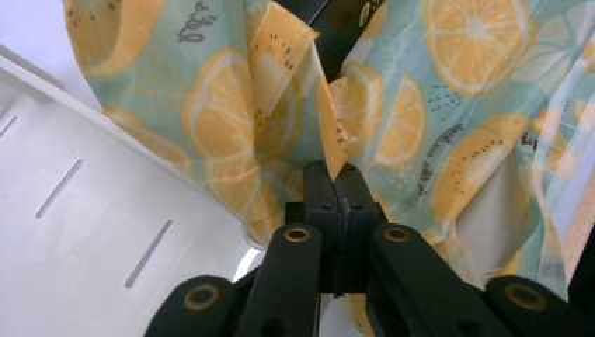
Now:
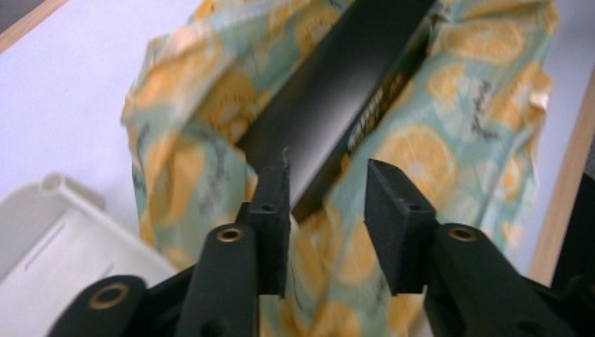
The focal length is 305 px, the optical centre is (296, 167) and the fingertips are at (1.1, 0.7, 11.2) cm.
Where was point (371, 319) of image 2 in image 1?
[407, 212]
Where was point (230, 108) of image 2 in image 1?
out of view
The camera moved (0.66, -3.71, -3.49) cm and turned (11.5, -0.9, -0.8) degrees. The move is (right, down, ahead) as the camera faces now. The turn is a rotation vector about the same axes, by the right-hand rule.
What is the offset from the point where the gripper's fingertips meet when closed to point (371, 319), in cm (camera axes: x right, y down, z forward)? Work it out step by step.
Match in image 1: (407, 212)
Lens distortion: small
With the camera's turn undone = (407, 212) rotated by (-11.5, 0.9, 0.8) degrees = (417, 280)
Parallax in x = 417 - 371 = 46 px
Pixels from centre = 417 - 296 = 121 px
Depth = (focal length * move right - pixels from centre * move ahead) / parallax = (305 * 0.66 - 121 * (-3.49)) / 46 = (201.3 - (-422.29)) / 46 = 623.59 / 46 = 13.6 cm
Right of the camera = (x - centre x) * depth / focal length = (371 - 296) * 13.6 / 305 = 3.3 cm
Down from the camera = (y - centre y) * depth / focal length = (319 - 167) * 13.6 / 305 = 6.8 cm
From the fingertips = (right, down, depth) - fingertips = (3.3, 6.8, 13.6) - (1.1, 0.7, 11.2) = (2.2, 6.1, 2.4) cm
Would the fingertips close on that exact spot? no
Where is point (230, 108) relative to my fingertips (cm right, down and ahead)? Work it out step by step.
Match in image 1: out of view, so can't triangulate
Depth by eye ≈ 18.2 cm
Right of the camera = (x - centre x) * depth / focal length = (230 - 296) * 18.2 / 305 = -3.9 cm
Down from the camera = (y - centre y) * depth / focal length = (108 - 167) * 18.2 / 305 = -3.5 cm
From the fingertips = (right, down, depth) - fingertips = (-3.9, -3.5, 18.2) - (1.1, 0.7, 11.2) = (-5.0, -4.2, 7.0) cm
Would the fingertips close on that exact spot? no
